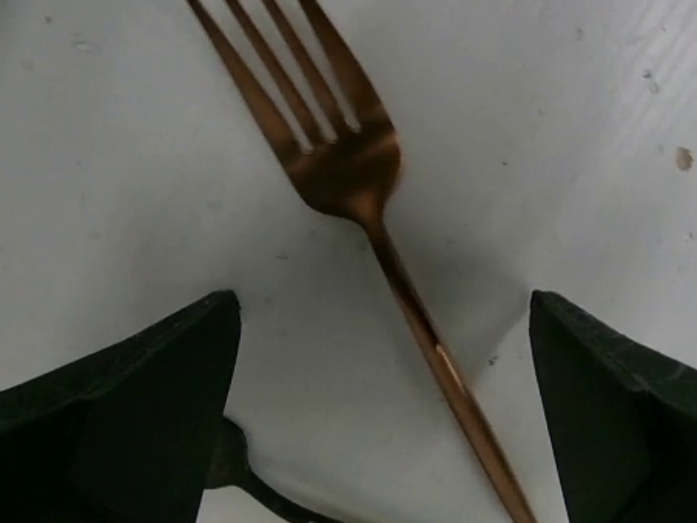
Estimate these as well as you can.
Prompt: Printing this photo line by line beginning at the top, would the copper handle at (469, 415) start printing later than the gold fork at (343, 168)?
Response: yes

Prompt: If the arm swaps the places of the gold fork at (343, 168) and the copper handle at (469, 415), which way does the copper handle at (469, 415) travel in the image, left or right?
Response: left

Prompt: Measuring sideways from the copper handle at (469, 415), which edge of the frame, left or right, could a ruler reach only in the longest distance?
Response: left

